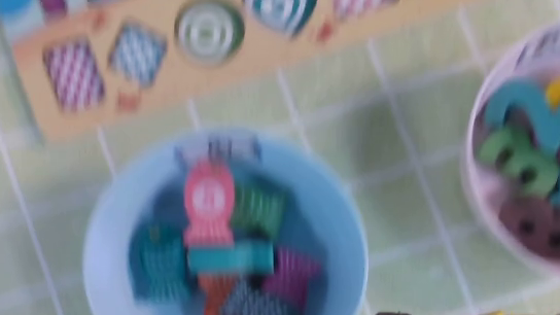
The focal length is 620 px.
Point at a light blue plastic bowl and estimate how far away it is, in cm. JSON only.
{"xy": [112, 287], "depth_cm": 27.9}
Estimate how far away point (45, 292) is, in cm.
30.9
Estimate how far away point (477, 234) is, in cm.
30.4
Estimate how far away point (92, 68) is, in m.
0.314
